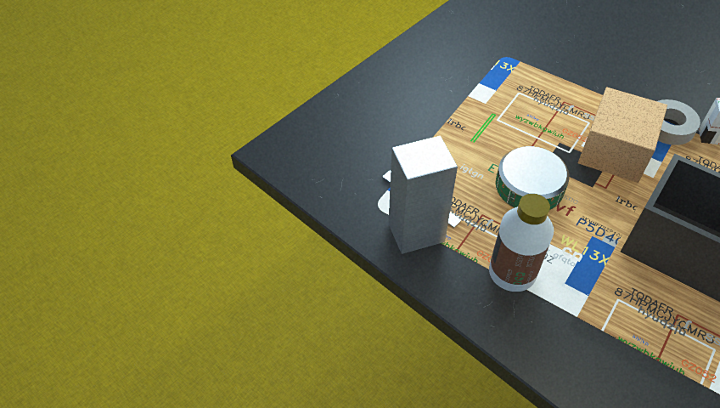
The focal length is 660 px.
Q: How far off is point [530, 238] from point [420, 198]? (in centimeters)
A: 11.9 centimetres
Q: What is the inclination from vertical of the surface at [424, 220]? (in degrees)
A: 0 deg
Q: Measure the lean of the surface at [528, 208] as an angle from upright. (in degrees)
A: 89 deg
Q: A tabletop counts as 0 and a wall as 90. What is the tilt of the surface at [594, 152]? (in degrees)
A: 90 deg
